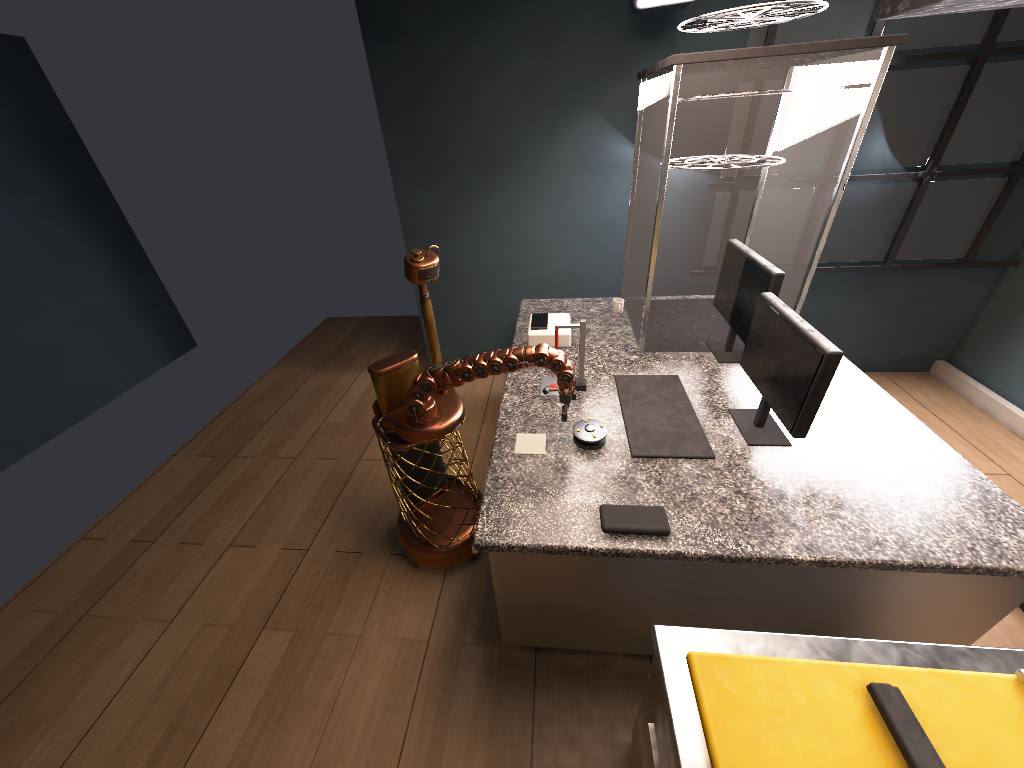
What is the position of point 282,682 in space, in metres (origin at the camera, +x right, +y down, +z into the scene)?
(-1.090, 1.417, 1.900)

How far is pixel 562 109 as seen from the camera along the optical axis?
280.3 cm

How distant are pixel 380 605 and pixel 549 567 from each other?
3.883 feet

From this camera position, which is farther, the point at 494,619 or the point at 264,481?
the point at 264,481

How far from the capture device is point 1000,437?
2911mm

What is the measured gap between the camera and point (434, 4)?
8.400 feet

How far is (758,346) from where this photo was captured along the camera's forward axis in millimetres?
1771

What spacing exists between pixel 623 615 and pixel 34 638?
309.1cm

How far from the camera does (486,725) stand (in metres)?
1.717

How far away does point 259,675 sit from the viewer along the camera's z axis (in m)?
1.931

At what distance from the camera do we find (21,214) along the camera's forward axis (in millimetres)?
3420

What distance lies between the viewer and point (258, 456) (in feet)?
10.675

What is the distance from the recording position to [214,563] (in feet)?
8.062

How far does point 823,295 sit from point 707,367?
1.932 meters

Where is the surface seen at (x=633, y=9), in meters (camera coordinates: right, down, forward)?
(0.702, -2.163, 2.311)

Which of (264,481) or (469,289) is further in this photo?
(469,289)

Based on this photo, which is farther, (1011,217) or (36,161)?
(36,161)

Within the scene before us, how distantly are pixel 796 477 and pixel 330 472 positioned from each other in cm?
292.2

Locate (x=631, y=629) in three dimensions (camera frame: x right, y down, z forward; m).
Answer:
(0.518, 1.065, 1.735)

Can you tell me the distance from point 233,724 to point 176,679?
0.430 metres

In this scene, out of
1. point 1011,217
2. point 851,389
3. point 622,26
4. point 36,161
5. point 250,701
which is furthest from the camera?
point 36,161

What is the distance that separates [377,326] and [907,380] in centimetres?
557.5

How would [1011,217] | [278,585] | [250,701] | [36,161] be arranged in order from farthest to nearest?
[36,161], [1011,217], [278,585], [250,701]
